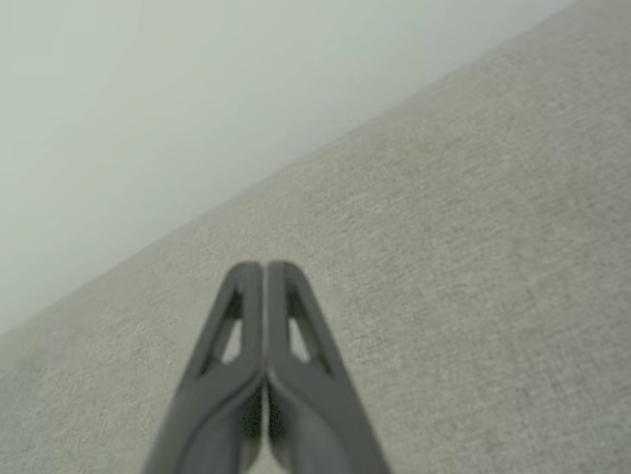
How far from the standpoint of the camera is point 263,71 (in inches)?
25.09

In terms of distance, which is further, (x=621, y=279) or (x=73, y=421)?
(x=73, y=421)

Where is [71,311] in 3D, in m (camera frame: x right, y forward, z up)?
(-0.222, 0.551, -0.067)

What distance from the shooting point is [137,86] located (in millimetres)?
645

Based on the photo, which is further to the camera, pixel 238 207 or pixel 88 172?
pixel 88 172

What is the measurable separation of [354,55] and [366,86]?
35 millimetres

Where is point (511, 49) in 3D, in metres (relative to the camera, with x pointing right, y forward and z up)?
(0.130, 0.436, 0.126)

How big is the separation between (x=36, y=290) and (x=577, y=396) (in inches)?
29.98

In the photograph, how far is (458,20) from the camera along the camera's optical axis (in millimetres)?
610

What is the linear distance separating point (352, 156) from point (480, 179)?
13.2cm

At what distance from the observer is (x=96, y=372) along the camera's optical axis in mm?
419

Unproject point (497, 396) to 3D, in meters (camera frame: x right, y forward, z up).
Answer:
(0.066, 0.237, -0.058)

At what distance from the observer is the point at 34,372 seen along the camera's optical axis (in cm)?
48.6

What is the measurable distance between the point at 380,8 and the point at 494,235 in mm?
374

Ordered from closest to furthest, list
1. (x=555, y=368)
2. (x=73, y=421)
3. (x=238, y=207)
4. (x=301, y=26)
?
(x=555, y=368)
(x=73, y=421)
(x=238, y=207)
(x=301, y=26)

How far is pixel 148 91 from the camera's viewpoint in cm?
64.8

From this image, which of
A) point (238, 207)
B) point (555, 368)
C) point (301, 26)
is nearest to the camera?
point (555, 368)

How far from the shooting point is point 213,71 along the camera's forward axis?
637 millimetres

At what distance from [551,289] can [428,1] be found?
417 millimetres

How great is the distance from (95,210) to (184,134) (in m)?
0.159

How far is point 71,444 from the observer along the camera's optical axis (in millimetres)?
372

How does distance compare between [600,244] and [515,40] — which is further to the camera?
[515,40]

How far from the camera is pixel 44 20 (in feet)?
1.984
